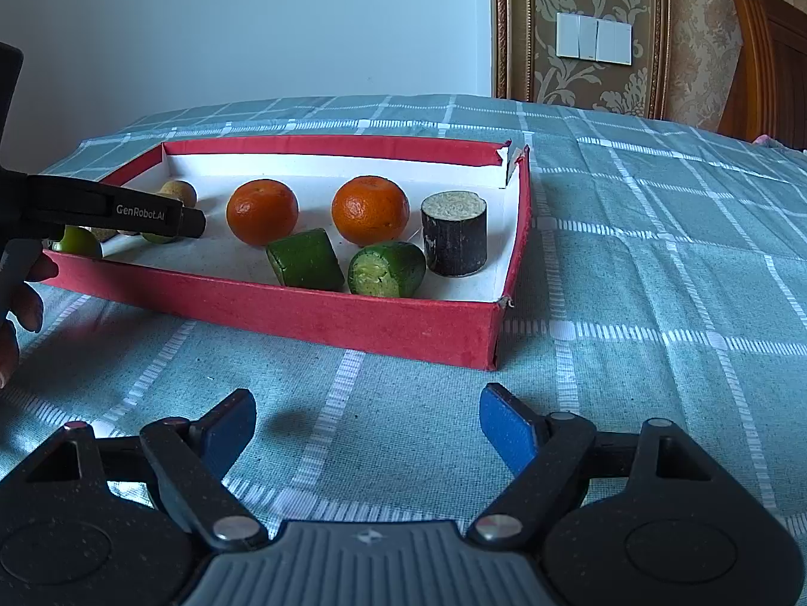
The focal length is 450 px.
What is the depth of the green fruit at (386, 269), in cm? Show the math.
Real size ≈ 3.5 cm
Endpoints: (348, 269), (425, 269)
Size in the image = 425 - 348 = 77 px
Depth = focal length * real size / size in the image = 450 * 3.5 / 77 = 20.5 cm
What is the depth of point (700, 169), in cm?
36.5
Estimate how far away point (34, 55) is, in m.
0.728
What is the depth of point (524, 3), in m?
0.659
